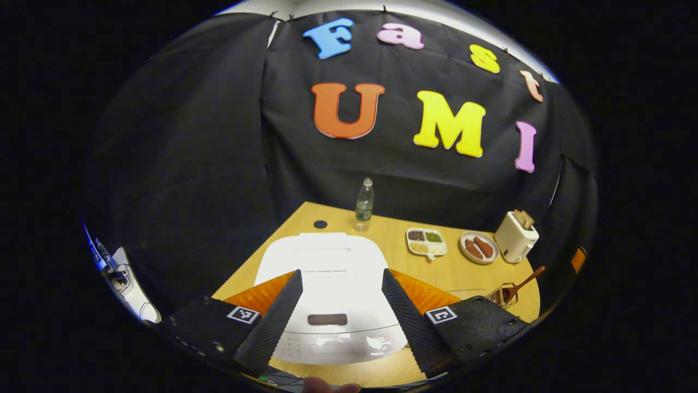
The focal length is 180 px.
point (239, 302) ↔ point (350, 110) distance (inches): 30.0
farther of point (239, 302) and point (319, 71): point (319, 71)
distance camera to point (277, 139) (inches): 29.7
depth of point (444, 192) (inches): 27.2
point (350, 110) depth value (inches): 25.6
